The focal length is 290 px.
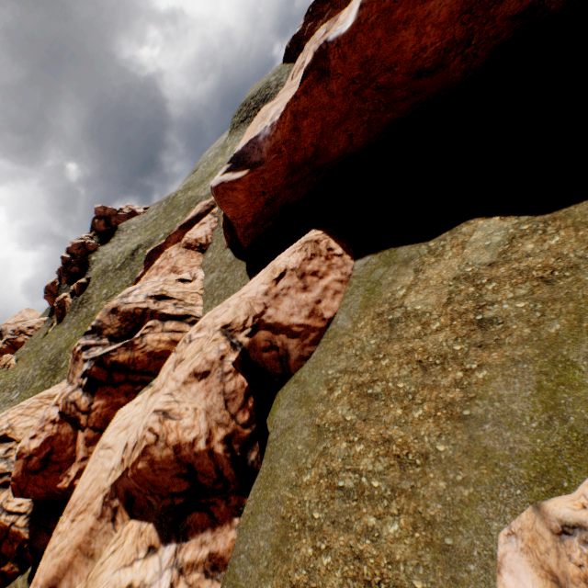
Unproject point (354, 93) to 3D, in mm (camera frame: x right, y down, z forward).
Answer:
(3397, -11330, 16594)

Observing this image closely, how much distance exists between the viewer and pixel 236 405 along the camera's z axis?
476 inches

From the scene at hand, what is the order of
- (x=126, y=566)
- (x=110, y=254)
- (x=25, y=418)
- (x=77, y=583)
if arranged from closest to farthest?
(x=126, y=566) → (x=77, y=583) → (x=25, y=418) → (x=110, y=254)

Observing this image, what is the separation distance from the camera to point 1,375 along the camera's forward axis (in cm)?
5578

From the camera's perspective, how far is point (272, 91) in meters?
51.8

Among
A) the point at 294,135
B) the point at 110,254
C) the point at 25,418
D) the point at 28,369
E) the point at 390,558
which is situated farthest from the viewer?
the point at 110,254

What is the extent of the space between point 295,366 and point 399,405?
5.16m

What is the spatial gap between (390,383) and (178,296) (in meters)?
20.6

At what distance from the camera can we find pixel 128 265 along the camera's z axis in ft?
170

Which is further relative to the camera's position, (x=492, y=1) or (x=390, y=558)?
(x=492, y=1)

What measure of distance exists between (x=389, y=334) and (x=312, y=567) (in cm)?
745

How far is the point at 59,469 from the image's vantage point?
1878 cm

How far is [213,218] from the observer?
36.0 meters

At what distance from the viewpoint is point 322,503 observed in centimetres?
909

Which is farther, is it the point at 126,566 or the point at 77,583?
the point at 77,583

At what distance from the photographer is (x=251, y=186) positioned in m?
21.0

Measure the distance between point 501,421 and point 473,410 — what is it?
0.65 metres

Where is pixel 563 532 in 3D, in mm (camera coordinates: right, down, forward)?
(4769, 4216, 5199)

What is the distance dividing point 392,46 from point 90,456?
28345mm

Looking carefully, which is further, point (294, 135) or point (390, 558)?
point (294, 135)

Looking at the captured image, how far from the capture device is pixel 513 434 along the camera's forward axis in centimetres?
718

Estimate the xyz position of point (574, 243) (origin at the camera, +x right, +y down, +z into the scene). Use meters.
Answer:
(8.20, -1.49, 8.59)

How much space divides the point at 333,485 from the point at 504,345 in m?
6.60
